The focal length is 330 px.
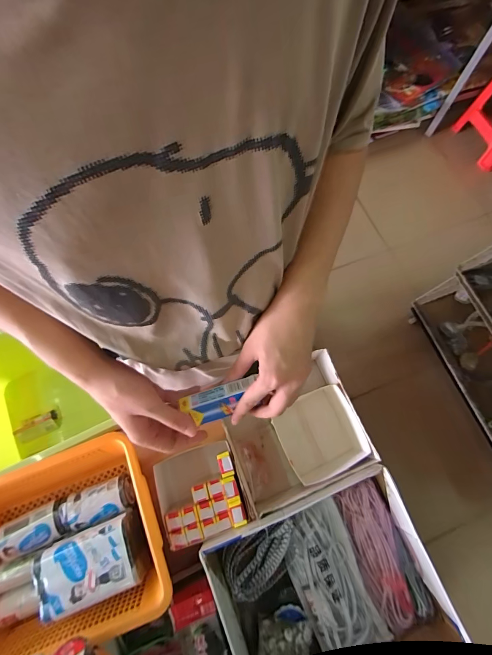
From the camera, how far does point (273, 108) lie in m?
0.211

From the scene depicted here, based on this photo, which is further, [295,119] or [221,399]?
[221,399]

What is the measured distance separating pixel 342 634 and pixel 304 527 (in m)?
0.169

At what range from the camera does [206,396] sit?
1.360 feet

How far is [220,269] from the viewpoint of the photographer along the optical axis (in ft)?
1.000

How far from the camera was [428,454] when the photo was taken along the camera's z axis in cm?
159.7

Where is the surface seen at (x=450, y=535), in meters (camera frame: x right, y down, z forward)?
(0.892, 0.906, 1.427)

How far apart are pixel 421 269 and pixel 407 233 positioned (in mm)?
282

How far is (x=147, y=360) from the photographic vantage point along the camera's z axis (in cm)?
39.0

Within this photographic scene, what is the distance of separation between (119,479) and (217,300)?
46.7 centimetres

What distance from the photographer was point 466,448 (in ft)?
4.907

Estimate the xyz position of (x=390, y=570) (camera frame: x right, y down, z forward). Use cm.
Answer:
(26.5, 44.7, 60.0)

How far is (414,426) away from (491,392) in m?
0.397

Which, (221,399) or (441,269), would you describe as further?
(441,269)

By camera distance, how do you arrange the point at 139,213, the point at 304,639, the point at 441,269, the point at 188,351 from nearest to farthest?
the point at 139,213, the point at 188,351, the point at 304,639, the point at 441,269

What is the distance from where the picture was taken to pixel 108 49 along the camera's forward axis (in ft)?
0.500

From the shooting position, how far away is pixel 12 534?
1.866ft

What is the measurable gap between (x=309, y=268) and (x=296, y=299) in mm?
37

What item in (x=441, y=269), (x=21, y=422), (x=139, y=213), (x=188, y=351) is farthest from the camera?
(x=441, y=269)

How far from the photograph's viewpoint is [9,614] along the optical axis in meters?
0.567

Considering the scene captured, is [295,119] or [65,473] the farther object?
[65,473]

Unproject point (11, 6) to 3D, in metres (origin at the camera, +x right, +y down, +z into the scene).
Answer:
(-0.094, -0.129, 0.132)

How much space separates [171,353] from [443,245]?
205.7 centimetres
